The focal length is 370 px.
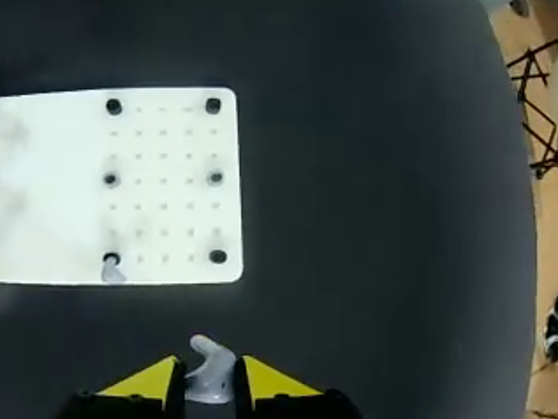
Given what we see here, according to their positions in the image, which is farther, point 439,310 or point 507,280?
point 507,280

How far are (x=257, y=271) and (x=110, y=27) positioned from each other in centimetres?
25.4

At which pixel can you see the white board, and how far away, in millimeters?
(178, 134), 283 millimeters

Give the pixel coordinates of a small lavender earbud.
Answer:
(206,368)

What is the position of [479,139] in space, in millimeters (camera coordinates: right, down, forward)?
(237, -82, 386)

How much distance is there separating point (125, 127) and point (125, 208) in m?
0.065

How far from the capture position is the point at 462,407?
34.2 cm

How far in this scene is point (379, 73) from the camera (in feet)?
1.157

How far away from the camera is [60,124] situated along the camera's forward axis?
256mm

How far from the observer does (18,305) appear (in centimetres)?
23.5

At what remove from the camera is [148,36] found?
292mm

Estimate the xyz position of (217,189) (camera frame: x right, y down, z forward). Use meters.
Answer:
(-0.048, -0.016, 0.286)

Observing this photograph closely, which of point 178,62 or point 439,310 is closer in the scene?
point 178,62

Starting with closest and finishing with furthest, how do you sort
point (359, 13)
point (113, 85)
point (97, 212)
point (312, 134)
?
point (97, 212)
point (113, 85)
point (312, 134)
point (359, 13)

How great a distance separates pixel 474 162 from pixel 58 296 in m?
0.430

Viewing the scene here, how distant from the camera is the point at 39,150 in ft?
0.816

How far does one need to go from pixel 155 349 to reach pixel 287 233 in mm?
141

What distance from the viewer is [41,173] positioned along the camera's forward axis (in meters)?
0.247

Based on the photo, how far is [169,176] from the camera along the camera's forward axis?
0.277 m
